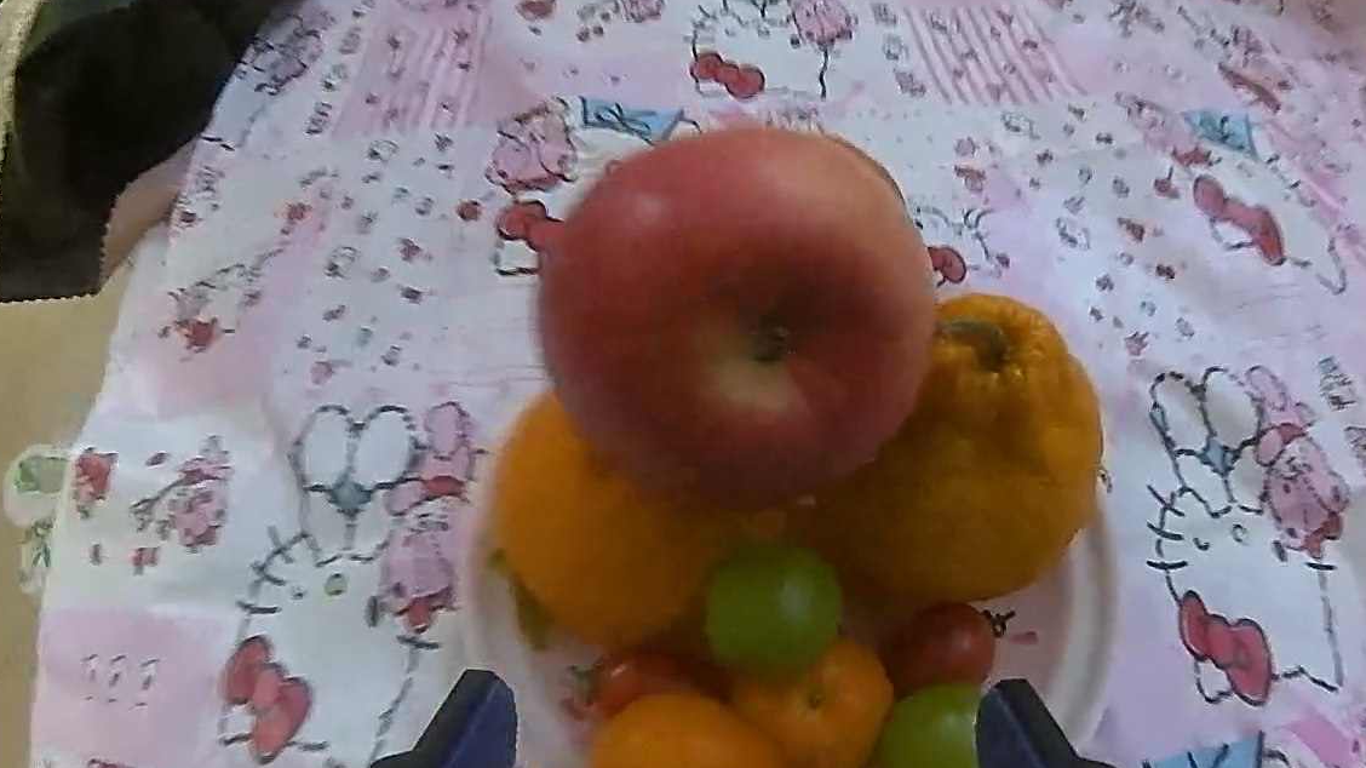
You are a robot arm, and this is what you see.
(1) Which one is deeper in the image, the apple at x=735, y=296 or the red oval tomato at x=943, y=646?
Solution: Of the red oval tomato at x=943, y=646 and the apple at x=735, y=296, the one farther from the camera is the red oval tomato.
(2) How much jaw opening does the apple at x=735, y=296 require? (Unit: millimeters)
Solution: To fit around the apple at x=735, y=296, the fingers should spread 73 mm.
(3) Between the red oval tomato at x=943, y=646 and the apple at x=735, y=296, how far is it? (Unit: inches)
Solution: In the real scene, the apple at x=735, y=296 and the red oval tomato at x=943, y=646 are separated by 4.8 in, point to point.
